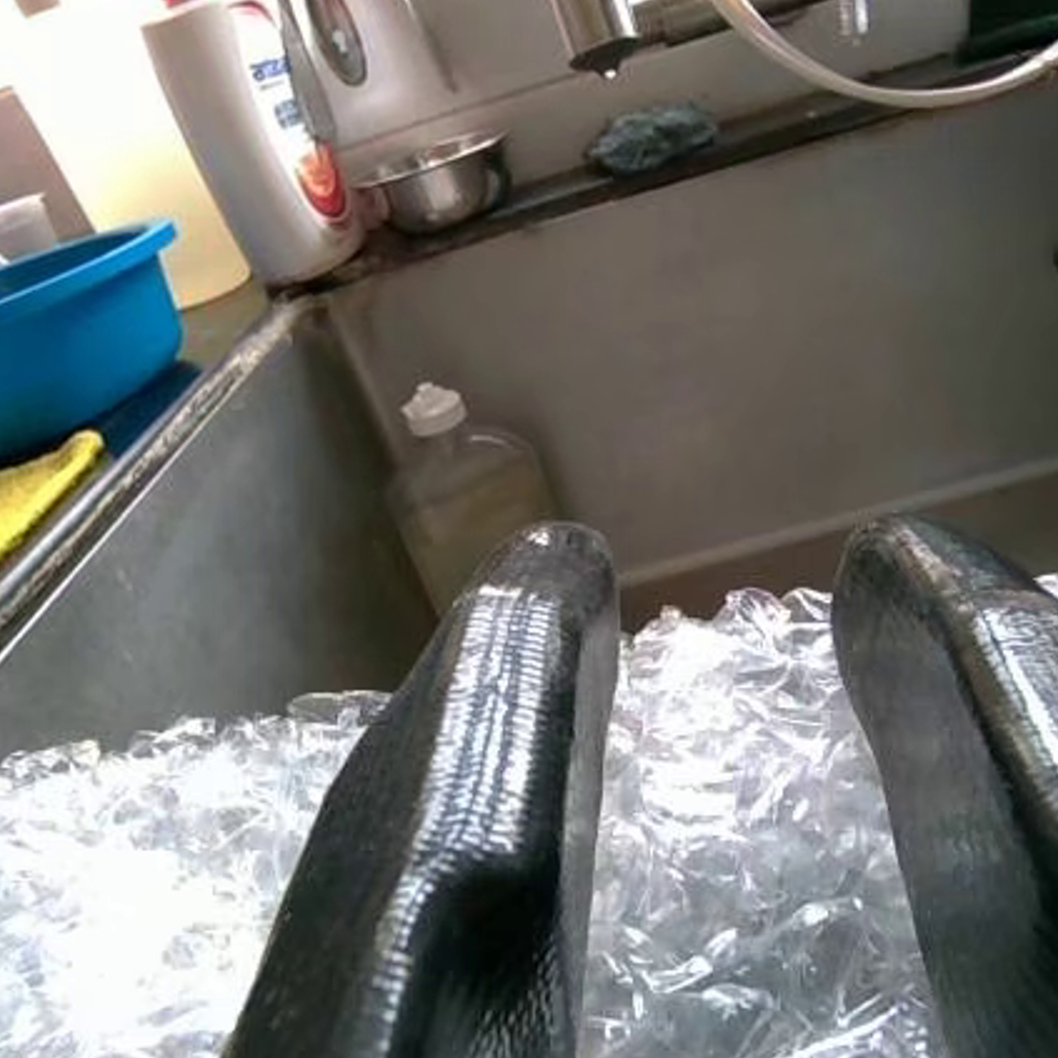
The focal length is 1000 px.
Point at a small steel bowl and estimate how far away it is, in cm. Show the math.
Location: (443, 183)
Opposite edges: (386, 207), (505, 163)
Size in pixels = √((505 − 386)² + (207 − 163)²) = 127 px
Actual size ≈ 6.6 cm
Depth = focal length × actual size / size in pixels = 1000 × 6.6 / 127 = 52.0 cm
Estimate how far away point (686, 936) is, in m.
0.10
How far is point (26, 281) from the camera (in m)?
0.46
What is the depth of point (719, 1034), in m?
0.09
